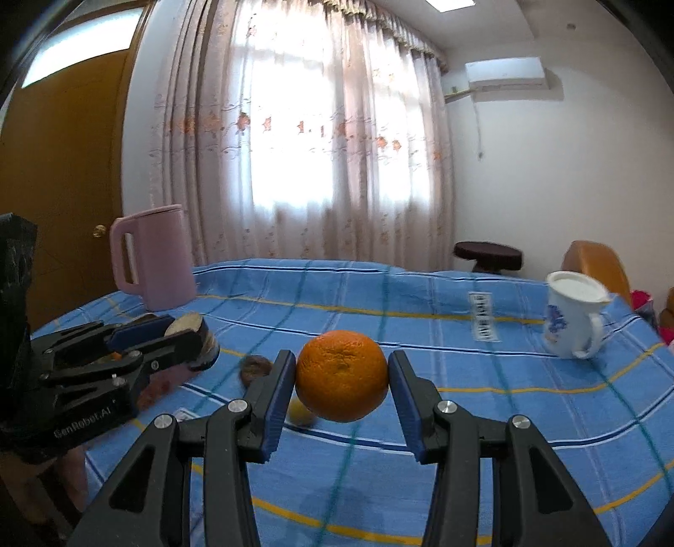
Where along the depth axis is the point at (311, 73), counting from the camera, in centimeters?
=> about 110.9 cm
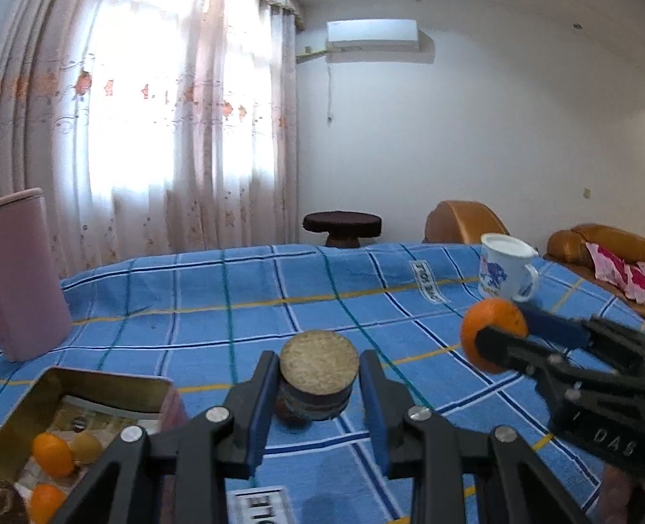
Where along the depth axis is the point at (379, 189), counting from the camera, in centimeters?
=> about 248.6 cm
